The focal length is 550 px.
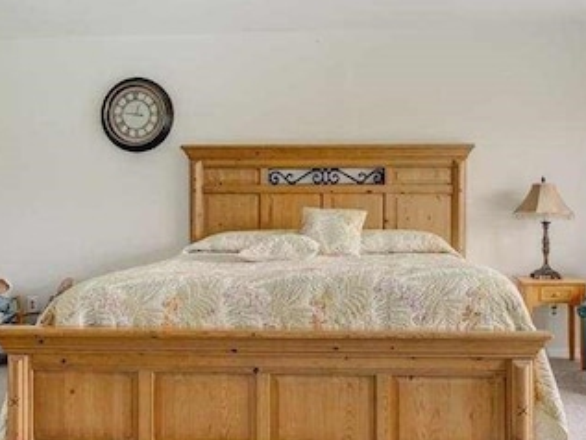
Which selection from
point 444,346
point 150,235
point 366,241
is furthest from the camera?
point 150,235

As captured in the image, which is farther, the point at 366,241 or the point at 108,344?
the point at 366,241

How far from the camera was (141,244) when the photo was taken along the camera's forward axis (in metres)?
4.60

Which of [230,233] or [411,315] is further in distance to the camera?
[230,233]

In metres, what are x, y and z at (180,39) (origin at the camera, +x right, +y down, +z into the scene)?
(-0.89, -1.46, 4.52)

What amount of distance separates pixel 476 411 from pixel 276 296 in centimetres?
94

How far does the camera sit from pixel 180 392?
2346mm

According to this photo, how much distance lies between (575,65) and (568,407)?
2.56m

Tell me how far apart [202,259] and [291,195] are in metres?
1.07

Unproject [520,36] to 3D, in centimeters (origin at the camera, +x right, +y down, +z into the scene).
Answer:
(177, -143, 410)

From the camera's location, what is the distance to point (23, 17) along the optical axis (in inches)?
165

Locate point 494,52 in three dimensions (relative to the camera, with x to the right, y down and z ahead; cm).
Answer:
(158, -131, 414)

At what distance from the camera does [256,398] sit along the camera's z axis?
2.29m

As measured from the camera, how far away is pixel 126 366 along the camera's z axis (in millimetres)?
2363

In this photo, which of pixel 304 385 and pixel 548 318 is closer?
pixel 304 385

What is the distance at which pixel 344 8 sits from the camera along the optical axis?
381 centimetres

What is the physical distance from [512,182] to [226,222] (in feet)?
7.47

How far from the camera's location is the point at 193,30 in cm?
440

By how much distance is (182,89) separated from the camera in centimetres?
454

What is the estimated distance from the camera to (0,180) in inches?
189

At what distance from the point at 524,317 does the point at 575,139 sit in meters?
2.50

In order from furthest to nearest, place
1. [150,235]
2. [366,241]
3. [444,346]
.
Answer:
[150,235], [366,241], [444,346]

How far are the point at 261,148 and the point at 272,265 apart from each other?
1.68 m
